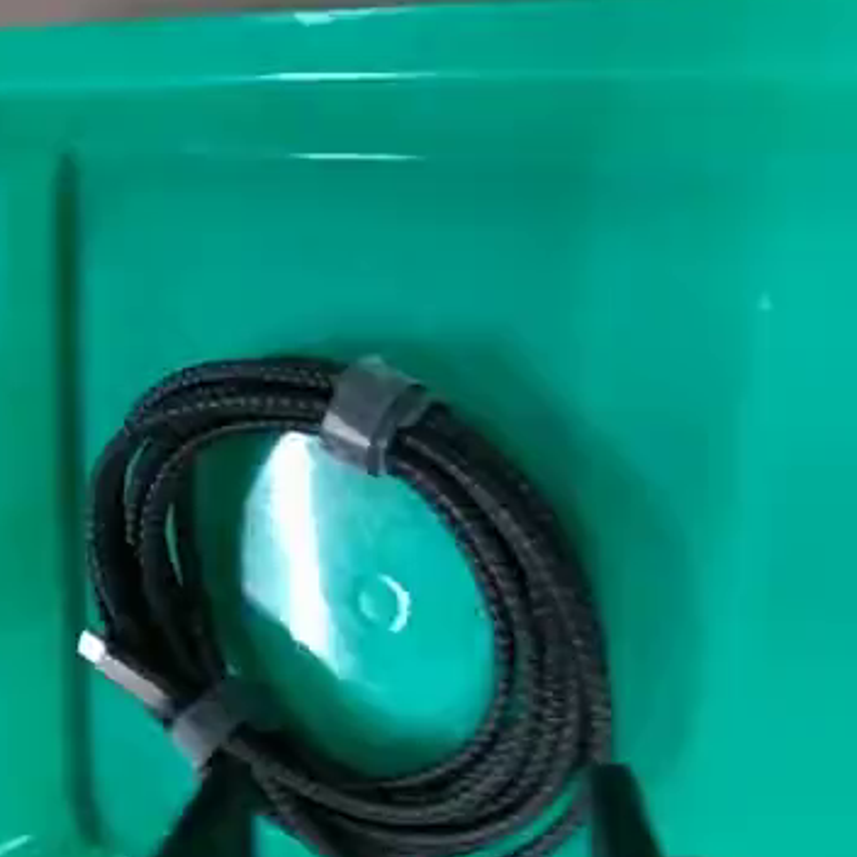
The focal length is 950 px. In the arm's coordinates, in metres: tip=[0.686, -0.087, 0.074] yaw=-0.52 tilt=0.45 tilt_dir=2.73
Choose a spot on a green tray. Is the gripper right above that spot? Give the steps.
Green tray: pixel (846, 293)
Going straight down, the gripper lands at: (551, 679)
Gap right in the picture: about 0.055 m
Gap up in the picture: about 0.082 m
Picture right, in the arm's axes = (cos(yaw), sin(yaw)) = (cos(-0.52), sin(-0.52)) = (0.868, -0.497)
Picture up, in the arm's axes = (-sin(yaw), cos(yaw)) = (0.497, 0.868)
Move = gap right * picture right + gap up * picture up = 0.055 * (0.868, -0.497) + 0.082 * (0.497, 0.868) = (0.088, 0.044) m
Target = tip + move = (0.686, -0.087) + (0.088, 0.044) = (0.774, -0.043) m
Distance to move = sqrt(0.088^2 + 0.044^2) = 0.098 m
Lined up (within 0.02 m)? 0.098 >= 0.02, so no
